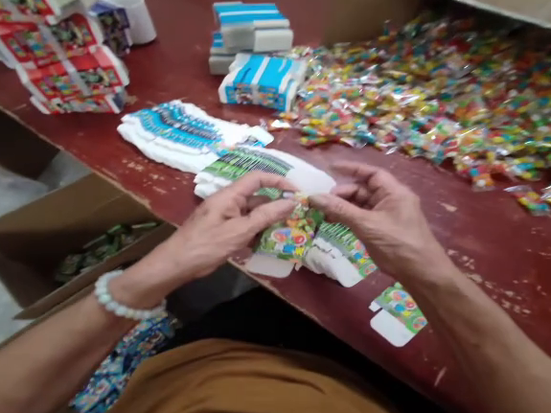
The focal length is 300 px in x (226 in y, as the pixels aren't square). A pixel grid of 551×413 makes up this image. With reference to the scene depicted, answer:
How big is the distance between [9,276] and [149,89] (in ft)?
2.601

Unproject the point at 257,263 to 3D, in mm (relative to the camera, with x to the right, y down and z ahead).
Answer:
(-17, 68, 279)

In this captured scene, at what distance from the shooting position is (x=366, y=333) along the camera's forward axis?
0.342m

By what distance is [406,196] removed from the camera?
24.1 centimetres

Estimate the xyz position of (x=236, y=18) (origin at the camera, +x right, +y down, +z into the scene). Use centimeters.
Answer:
(-6.8, -43.9, 51.9)

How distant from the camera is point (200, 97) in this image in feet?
1.878

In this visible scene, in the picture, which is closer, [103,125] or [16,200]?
[103,125]

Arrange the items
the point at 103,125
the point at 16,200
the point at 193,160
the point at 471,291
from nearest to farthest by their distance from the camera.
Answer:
the point at 471,291 < the point at 193,160 < the point at 103,125 < the point at 16,200

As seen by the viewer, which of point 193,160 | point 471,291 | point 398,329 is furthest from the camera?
point 193,160

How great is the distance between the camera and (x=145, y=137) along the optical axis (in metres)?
0.470

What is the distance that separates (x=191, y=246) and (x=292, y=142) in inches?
13.88

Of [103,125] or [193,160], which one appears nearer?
[193,160]

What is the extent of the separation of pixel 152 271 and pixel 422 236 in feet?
0.650

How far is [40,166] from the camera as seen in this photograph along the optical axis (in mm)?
1277

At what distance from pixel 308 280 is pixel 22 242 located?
0.855m

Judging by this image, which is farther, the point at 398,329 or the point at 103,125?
the point at 103,125

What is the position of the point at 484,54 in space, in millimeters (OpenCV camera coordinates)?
(347, -337, 498)

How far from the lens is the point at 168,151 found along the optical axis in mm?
464

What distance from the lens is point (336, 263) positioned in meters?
0.367

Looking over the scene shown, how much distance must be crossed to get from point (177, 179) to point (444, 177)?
0.415 metres

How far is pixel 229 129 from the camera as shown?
49.5cm

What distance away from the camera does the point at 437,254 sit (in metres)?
0.223

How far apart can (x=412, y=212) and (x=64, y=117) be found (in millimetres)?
600
